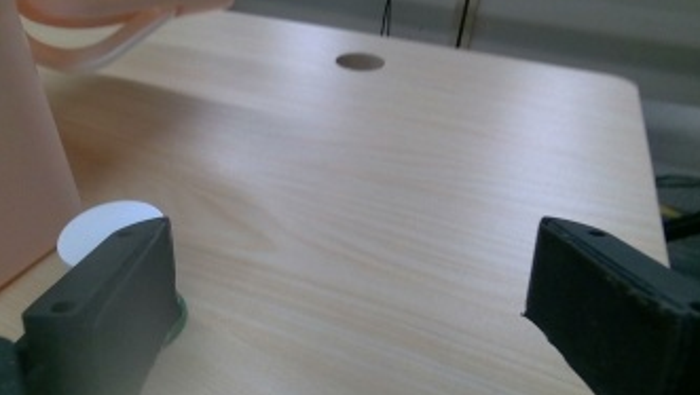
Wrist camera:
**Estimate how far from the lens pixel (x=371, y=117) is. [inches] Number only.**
14.4

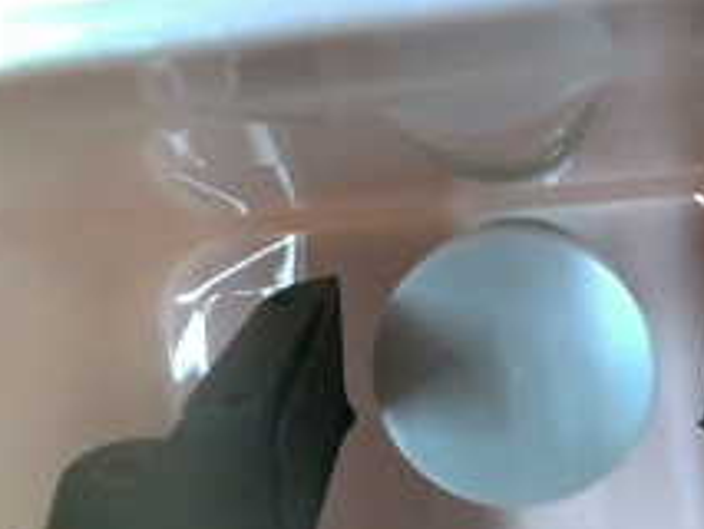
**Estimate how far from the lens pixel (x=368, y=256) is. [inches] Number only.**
6.3

